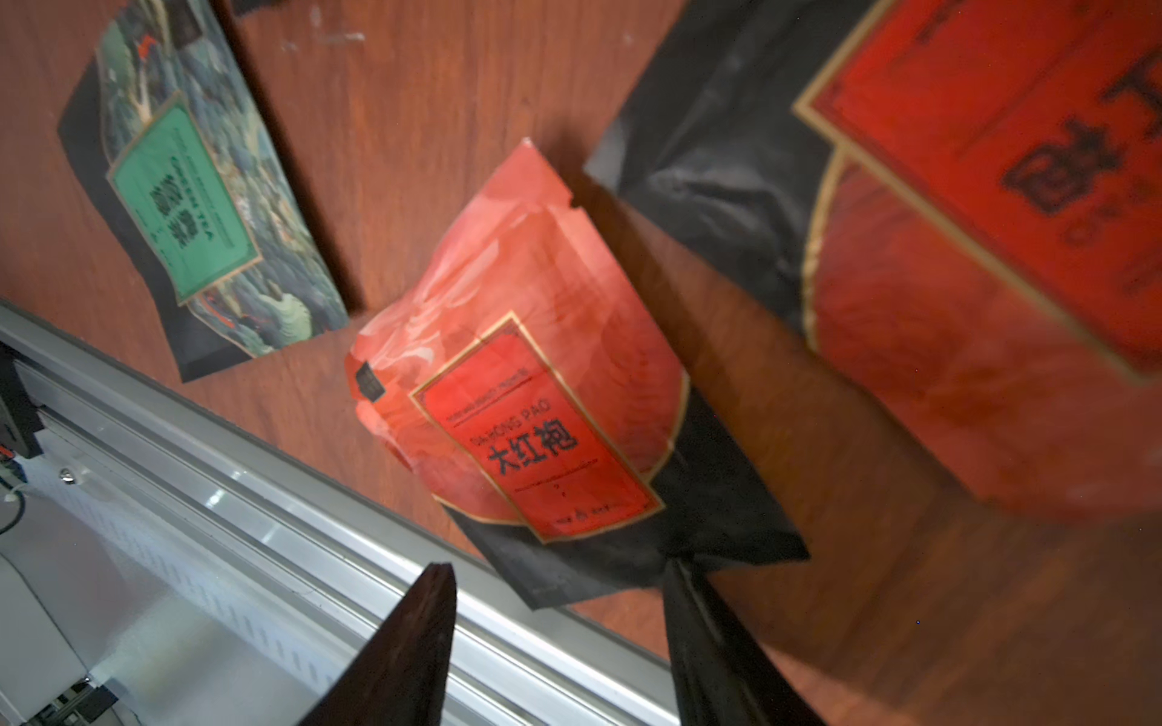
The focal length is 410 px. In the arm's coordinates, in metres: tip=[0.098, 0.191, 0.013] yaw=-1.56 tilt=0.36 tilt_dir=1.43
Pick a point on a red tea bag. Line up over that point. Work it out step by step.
Red tea bag: at (534, 403)
Where the gripper would land: (574, 561)
Gap right in the picture ≈ -0.008 m
Gap up in the picture ≈ 0.044 m
Picture right, in the arm's axes = (cos(yaw), sin(yaw)) = (cos(-1.56), sin(-1.56)) = (0.011, -1.000)
Picture up, in the arm's axes = (-sin(yaw), cos(yaw)) = (1.000, 0.011)
Move = gap right * picture right + gap up * picture up = -0.008 * (0.011, -1.000) + 0.044 * (1.000, 0.011) = (0.044, 0.008) m
Goal = tip + move = (0.098, 0.191) + (0.044, 0.008) = (0.142, 0.199) m
Length of the move = sqrt(0.044^2 + 0.008^2) = 0.045 m
Lined up before moving (within 0.02 m)? 0.045 >= 0.02, so no
